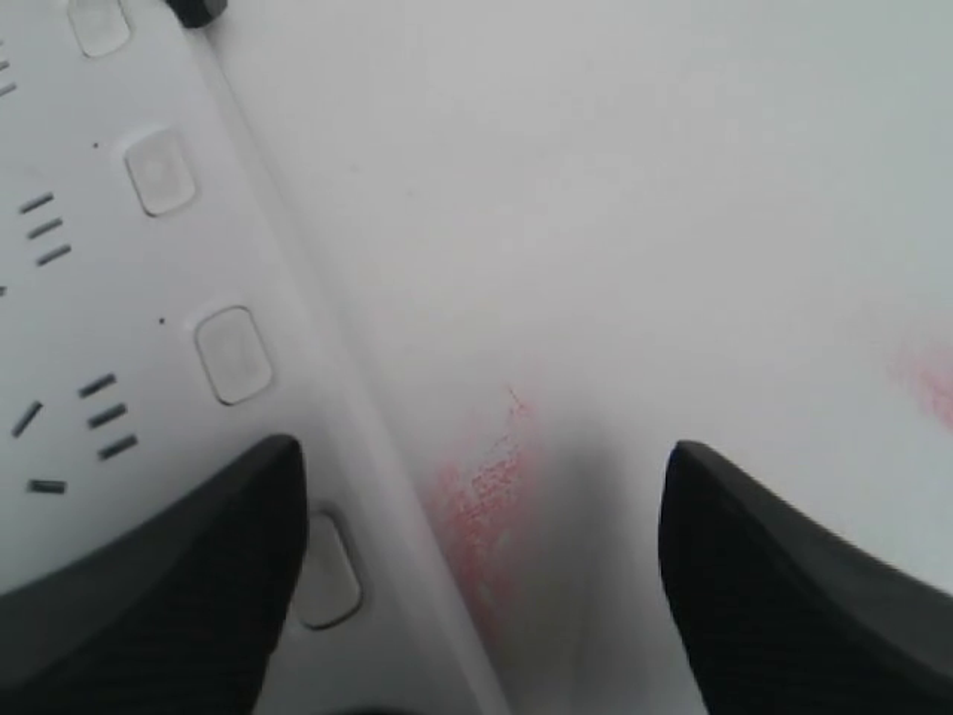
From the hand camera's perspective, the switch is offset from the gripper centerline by 8 millimetres down.
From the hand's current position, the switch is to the left.
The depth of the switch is 124 millimetres.
